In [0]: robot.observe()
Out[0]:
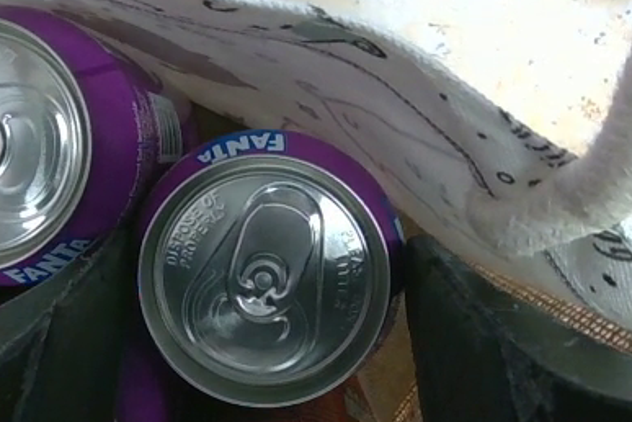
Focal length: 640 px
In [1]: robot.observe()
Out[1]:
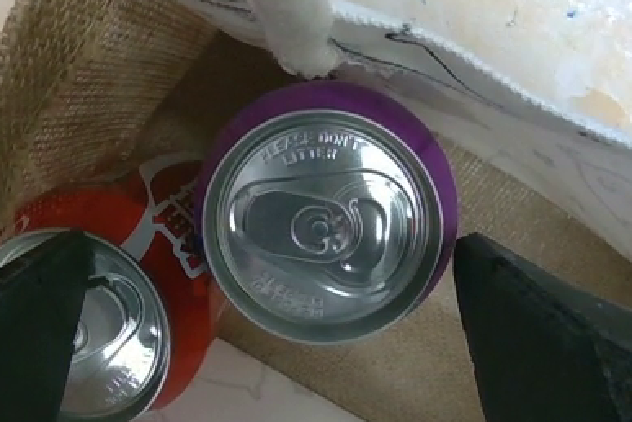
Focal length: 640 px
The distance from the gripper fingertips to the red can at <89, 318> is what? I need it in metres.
0.046

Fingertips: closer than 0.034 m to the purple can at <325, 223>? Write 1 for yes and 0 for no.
1

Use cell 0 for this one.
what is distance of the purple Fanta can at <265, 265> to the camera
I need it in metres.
0.129

